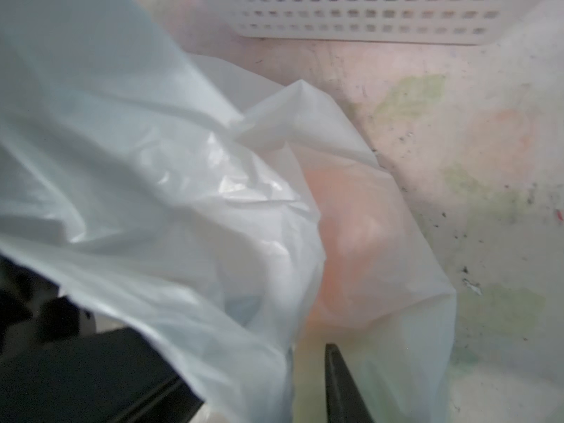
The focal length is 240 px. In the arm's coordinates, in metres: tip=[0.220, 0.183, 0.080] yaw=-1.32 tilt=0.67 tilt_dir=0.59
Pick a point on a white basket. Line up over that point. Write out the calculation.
White basket: pixel (409, 21)
Where the gripper would land: (327, 317)
Gap right in the picture ~ 0.057 m
Gap up in the picture ~ 0.167 m
Picture right, in the arm's axes = (cos(yaw), sin(yaw)) = (cos(-1.32), sin(-1.32)) = (0.248, -0.969)
Picture up, in the arm's axes = (-sin(yaw), cos(yaw)) = (0.969, 0.248)
Move = gap right * picture right + gap up * picture up = 0.057 * (0.248, -0.969) + 0.167 * (0.969, 0.248) = (0.176, -0.014) m
Target = tip + move = (0.220, 0.183) + (0.176, -0.014) = (0.396, 0.169) m
Distance to move = sqrt(0.176**2 + (-0.014)**2) = 0.177 m
Already lined up (within 0.02 m)? 0.177 >= 0.02, so no
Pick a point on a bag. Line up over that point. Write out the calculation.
Bag: pixel (143, 162)
Where the gripper would land: (327, 317)
Gap right in the picture ~ -0.026 m
Gap up in the picture ~ 0.057 m
Picture right, in the arm's axes = (cos(yaw), sin(yaw)) = (cos(-1.32), sin(-1.32)) = (0.248, -0.969)
Picture up, in the arm's axes = (-sin(yaw), cos(yaw)) = (0.969, 0.248)
Move = gap right * picture right + gap up * picture up = -0.026 * (0.248, -0.969) + 0.057 * (0.969, 0.248) = (0.049, 0.039) m
Target = tip + move = (0.220, 0.183) + (0.049, 0.039) = (0.269, 0.222) m
Distance to move = sqrt(0.049**2 + 0.039**2) = 0.063 m
Already lined up (within 0.02 m)? 0.063 >= 0.02, so no
